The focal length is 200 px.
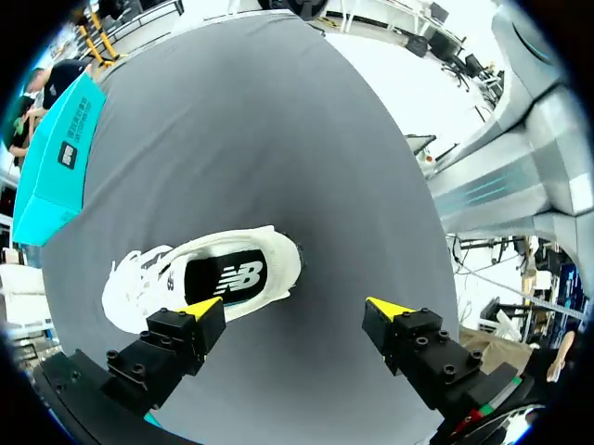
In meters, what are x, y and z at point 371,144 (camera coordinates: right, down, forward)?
(0.129, -0.141, 0.293)

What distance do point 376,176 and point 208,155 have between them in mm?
259

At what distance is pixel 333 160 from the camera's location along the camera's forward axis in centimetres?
27.8

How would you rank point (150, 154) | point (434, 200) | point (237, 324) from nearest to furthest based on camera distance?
point (237, 324) < point (150, 154) < point (434, 200)

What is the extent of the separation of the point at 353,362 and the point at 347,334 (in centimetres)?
5.3

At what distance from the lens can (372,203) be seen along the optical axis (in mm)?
274

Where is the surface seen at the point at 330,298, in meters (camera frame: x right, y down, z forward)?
(0.047, 0.094, 0.245)

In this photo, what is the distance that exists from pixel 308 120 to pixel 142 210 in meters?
0.298

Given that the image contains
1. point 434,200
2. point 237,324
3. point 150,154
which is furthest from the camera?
point 434,200

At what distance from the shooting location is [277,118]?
280 millimetres

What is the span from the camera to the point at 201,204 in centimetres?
24.4

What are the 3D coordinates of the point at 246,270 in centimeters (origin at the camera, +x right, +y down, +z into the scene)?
(-5.1, 4.5, 19.8)

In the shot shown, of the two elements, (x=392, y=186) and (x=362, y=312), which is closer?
(x=362, y=312)

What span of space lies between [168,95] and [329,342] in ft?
1.736

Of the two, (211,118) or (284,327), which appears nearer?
(284,327)

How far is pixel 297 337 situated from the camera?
0.231 metres

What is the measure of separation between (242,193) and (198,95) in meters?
0.234

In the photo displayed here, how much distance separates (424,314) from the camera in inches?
2.67

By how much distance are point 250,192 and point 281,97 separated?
0.187 m

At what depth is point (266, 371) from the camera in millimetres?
217

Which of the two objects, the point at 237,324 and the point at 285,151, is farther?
the point at 285,151

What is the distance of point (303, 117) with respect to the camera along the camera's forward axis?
0.937 feet

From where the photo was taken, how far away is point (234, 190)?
25.3cm
